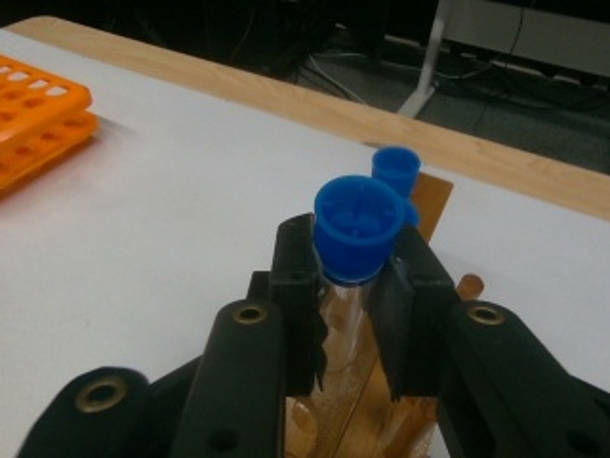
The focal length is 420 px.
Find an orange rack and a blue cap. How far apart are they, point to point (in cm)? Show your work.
Orange rack: pixel (12, 119), depth ≈ 29.5 cm
Blue cap: pixel (357, 205), depth ≈ 8.5 cm
Difference across the image ≈ 23.2 cm
Depth difference = 29.5 - 8.5 = 21.0 cm
Straight-line distance = sqrt(difference across the image^2 + depth difference^2) = sqrt(23.2^2 + 21.0^2) = 31.3 cm
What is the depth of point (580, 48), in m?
1.33
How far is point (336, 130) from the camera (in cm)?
41.5
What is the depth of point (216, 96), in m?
0.45
